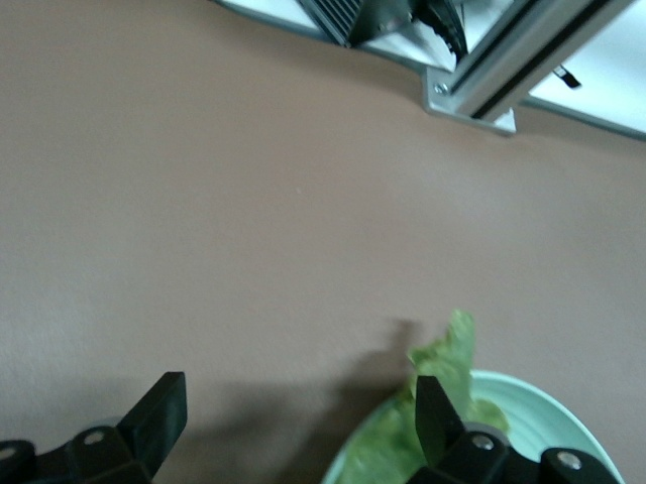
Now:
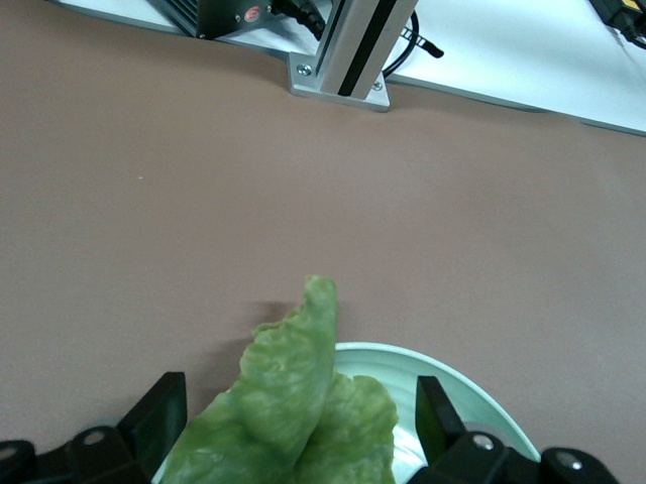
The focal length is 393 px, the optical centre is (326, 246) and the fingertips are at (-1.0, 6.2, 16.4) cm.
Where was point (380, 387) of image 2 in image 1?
[498, 411]
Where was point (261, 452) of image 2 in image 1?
[410, 457]
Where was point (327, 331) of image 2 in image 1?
[465, 362]
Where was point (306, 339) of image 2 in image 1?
[454, 370]
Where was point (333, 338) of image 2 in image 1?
[469, 368]
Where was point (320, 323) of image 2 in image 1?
[461, 354]
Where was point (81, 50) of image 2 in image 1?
[244, 55]
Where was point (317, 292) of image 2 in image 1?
[459, 326]
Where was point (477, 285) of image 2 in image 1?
[577, 320]
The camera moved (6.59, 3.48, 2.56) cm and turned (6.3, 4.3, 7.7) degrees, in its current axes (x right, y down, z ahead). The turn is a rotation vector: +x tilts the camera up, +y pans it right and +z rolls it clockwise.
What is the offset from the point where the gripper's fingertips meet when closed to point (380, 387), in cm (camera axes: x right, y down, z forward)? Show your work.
Same point in image 1: (498, 411)
Lens distortion: small
Without the rotation = (498, 411) rotated by (-6.3, -4.3, -7.7) degrees = (495, 434)
Shift in x = 495 - 380 = 115 px
Pixels from centre = 495 - 326 = 169 px
Depth = (focal length * move right - pixels from centre * move ahead) / shift = (393 * 6.59 - 169 * 2.56) / 115 = (2589.87 - 432.64) / 115 = 2157.23 / 115 = 18.8 cm
Right of the camera = (x - centre x) * depth / focal length = (380 - 326) * 18.8 / 393 = 2.6 cm
Down from the camera = (y - centre y) * depth / focal length = (387 - 246) * 18.8 / 393 = 6.7 cm
Offset = (right, down, depth) - fingertips = (2.6, 6.7, 18.8) - (-1.0, 6.2, 16.4) = (3.6, 0.5, 2.4) cm
Between the fingers? no
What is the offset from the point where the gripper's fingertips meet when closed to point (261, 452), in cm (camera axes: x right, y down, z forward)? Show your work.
Same point in image 1: (410, 457)
Lens distortion: small
Without the rotation = (410, 457) rotated by (-6.3, -4.3, -7.7) degrees = (416, 500)
Shift in x = 416 - 261 = 155 px
Pixels from centre = 416 - 326 = 90 px
Depth = (focal length * move right - pixels from centre * move ahead) / shift = (393 * 6.59 - 90 * 2.56) / 155 = (2589.87 - 230.4) / 155 = 2359.47 / 155 = 15.2 cm
Right of the camera = (x - centre x) * depth / focal length = (261 - 326) * 15.2 / 393 = -2.5 cm
Down from the camera = (y - centre y) * depth / focal length = (452 - 246) * 15.2 / 393 = 8.0 cm
Offset = (right, down, depth) - fingertips = (-2.5, 8.0, 15.2) - (-1.0, 6.2, 16.4) = (-1.5, 1.8, -1.2) cm
Between the fingers? maybe
